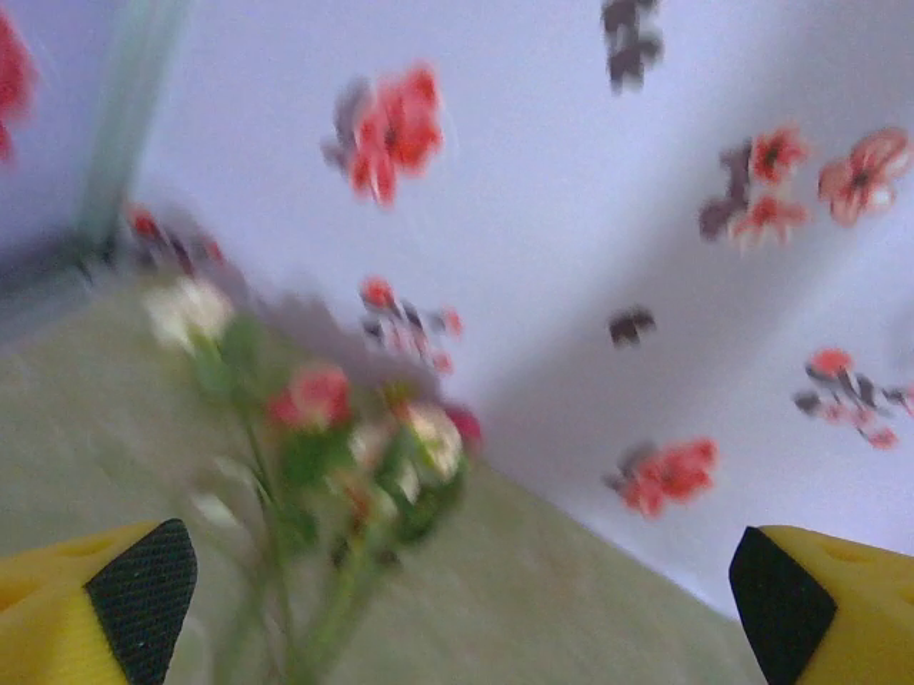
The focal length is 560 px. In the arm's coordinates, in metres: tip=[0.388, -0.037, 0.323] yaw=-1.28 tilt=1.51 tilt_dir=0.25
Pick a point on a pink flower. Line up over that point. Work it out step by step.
Pink flower: at (316, 398)
Spot straight below the gripper: below the image
Offset right in the image ≈ 0.015 m
Offset up in the image ≈ 0.318 m
Image right, in the arm's axes = (cos(yaw), sin(yaw)) = (cos(-1.28), sin(-1.28)) = (0.287, -0.958)
Image up, in the arm's axes = (-sin(yaw), cos(yaw)) = (0.958, 0.287)
Move = offset right * image right + offset up * image up = 0.015 * (0.287, -0.958) + 0.318 * (0.958, 0.287) = (0.309, 0.077) m
Target = tip + move = (0.388, -0.037) + (0.309, 0.077) = (0.697, 0.040) m
Distance to move = sqrt(0.309^2 + 0.077^2) = 0.318 m
Lined up before the move (within 0.02 m)? 0.318 >= 0.02, so no
